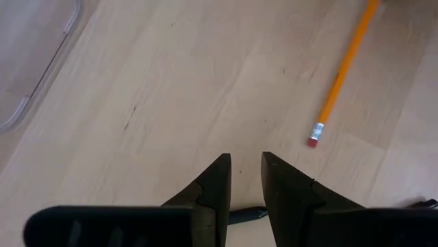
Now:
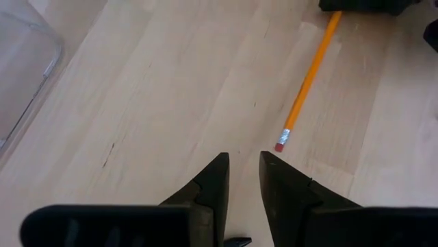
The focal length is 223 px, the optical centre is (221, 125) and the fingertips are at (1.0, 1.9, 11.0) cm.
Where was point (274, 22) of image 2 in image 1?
out of view
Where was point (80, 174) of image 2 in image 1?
[102, 135]
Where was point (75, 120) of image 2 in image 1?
[97, 80]
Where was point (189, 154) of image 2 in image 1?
[212, 122]
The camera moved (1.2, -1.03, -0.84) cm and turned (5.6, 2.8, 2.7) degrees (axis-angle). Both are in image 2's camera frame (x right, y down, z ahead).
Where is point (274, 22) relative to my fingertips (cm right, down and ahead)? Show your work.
Match in image 1: out of view, so can't triangulate
Depth ≈ 22.6 cm
Right of the camera ≈ 5.5 cm
Down from the camera ≈ -10.6 cm
From the fingertips = (right, down, depth) − fingertips = (5.5, -10.6, 22.6) − (1.0, 1.9, 11.0) = (4.5, -12.5, 11.6) cm
Is that point where the fingertips would close? no
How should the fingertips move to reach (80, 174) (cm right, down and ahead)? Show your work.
Match in image 1: (102, 135)
Lens distortion: small, but the point shifts too little to triangulate reliably
Depth ≈ 17.7 cm
Right of the camera = (x − centre x) × depth / focal length = (80 − 221) × 17.7 / 223 = -11.2 cm
Down from the camera = (y − centre y) × depth / focal length = (174 − 125) × 17.7 / 223 = 3.9 cm
From the fingertips = (right, down, depth) − fingertips = (-11.2, 3.9, 17.7) − (1.0, 1.9, 11.0) = (-12.2, 2.0, 6.7) cm
Is that point where the fingertips would close? no
